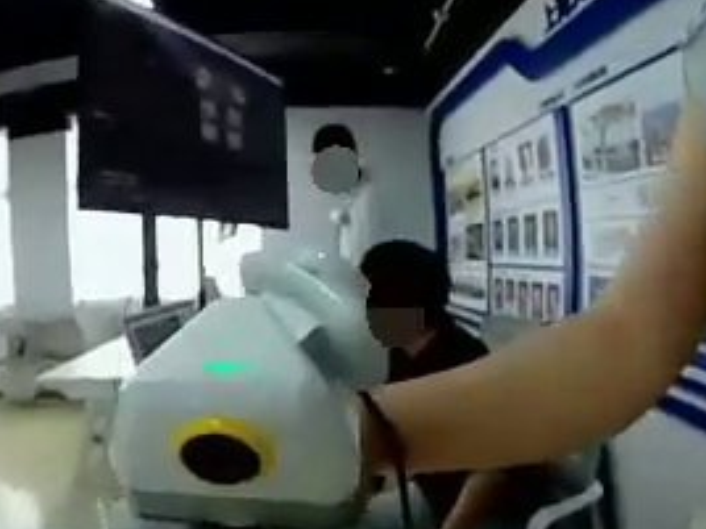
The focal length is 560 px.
**Question:** From the camera, how far is the spot at (x=80, y=432)?
**Answer:** 3.56 m, roughly.

**Question:** Give me the depth of the spot at (x=154, y=527).
**Answer:** It's about 0.16 m away.

**Question:** Find the distance between the spot at (x=617, y=467) and the spot at (x=528, y=411).
**Answer:** Estimated: 2.20 m.

**Question:** Estimate the distance from the camera to the spot at (x=528, y=411).
**Answer:** About 0.29 m from the camera.

**Question:** From this vantage point, how far off is the spot at (x=22, y=377)?
**Answer:** Close to 4.06 m.

**Question:** How far are the spot at (x=638, y=190) and the spot at (x=154, y=527) from each other?
**Answer:** Around 2.17 m.

**Question:** Which is the far one, the spot at (x=617, y=467) or the spot at (x=40, y=456)?
**Answer:** The spot at (x=40, y=456) sits farther back.

